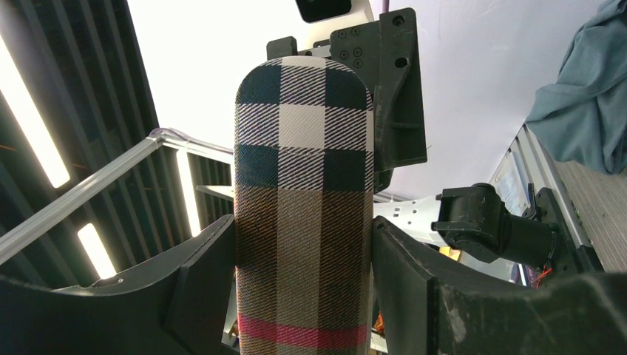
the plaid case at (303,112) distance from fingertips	5.1 cm.
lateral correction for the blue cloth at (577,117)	Right.
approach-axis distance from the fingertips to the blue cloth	19.6 cm.
